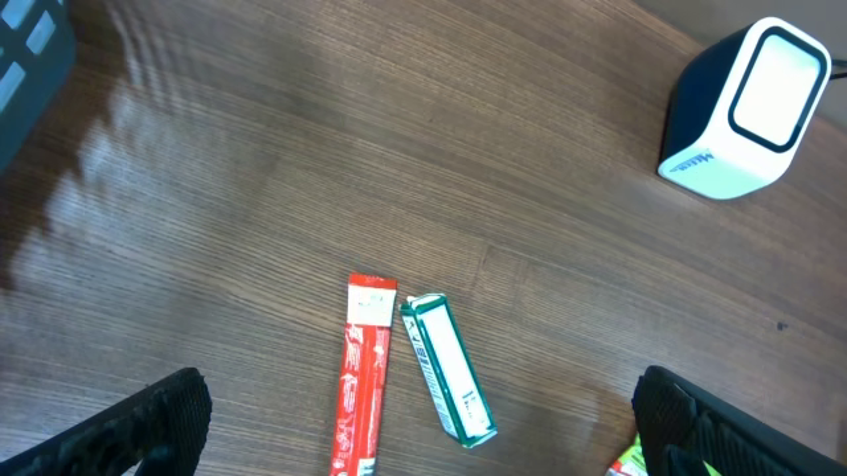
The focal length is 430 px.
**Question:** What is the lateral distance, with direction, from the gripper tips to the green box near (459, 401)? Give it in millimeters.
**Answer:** Just about 23 millimeters to the right.

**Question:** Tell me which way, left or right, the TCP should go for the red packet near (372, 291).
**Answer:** Hmm, left.

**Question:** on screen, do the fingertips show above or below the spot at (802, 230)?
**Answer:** In the photo, the fingertips are below the spot at (802, 230).

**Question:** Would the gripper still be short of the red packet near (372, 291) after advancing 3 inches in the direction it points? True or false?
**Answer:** True.

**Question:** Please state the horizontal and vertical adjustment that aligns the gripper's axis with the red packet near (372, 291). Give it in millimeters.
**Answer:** Move the gripper 34 millimeters to the left and 87 millimeters down.

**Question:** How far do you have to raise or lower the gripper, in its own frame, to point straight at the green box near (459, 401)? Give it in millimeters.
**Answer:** In the gripper frame, the vertical correction needed to align with the green box near (459, 401) is 137 millimeters down.

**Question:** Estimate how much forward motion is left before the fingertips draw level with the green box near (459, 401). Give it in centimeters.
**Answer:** 12.5 centimeters in the pointing direction.

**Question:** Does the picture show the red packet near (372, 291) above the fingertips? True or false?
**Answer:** True.

